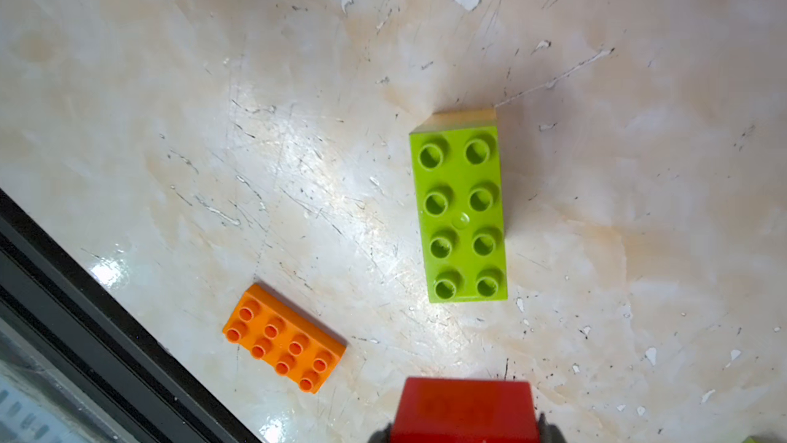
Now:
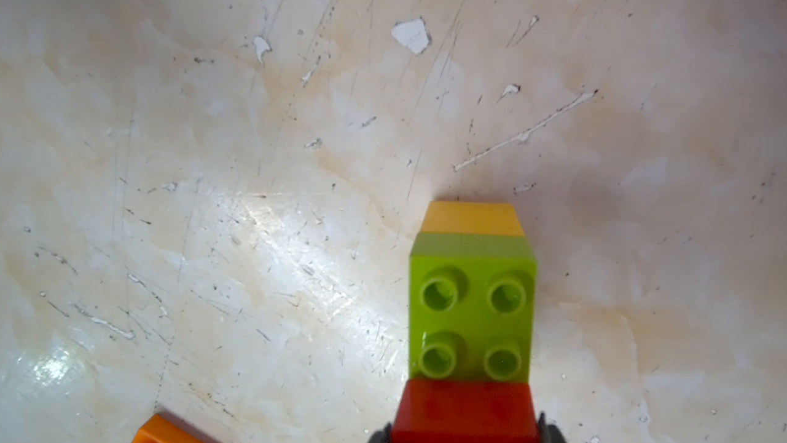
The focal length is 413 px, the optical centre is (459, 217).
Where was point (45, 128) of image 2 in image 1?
[177, 57]
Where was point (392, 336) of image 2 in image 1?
hidden
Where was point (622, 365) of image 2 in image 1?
[614, 273]
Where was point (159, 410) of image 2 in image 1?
[257, 281]
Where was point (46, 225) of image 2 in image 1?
[176, 134]
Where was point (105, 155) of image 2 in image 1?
[222, 81]
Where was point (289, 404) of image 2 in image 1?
[354, 284]
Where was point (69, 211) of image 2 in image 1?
[193, 124]
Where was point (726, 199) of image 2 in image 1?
[711, 145]
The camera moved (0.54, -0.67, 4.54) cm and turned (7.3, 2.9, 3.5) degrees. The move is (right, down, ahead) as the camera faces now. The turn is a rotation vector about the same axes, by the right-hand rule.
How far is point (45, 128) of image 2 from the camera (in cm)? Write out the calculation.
Match in image 1: (177, 57)
Lens distortion: small, but non-square pixels can throw off triangulation
Estimated depth ≈ 15.7 cm
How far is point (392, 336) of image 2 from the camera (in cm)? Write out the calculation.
Match in image 1: hidden, so can't triangulate
Estimated depth ≈ 16.9 cm
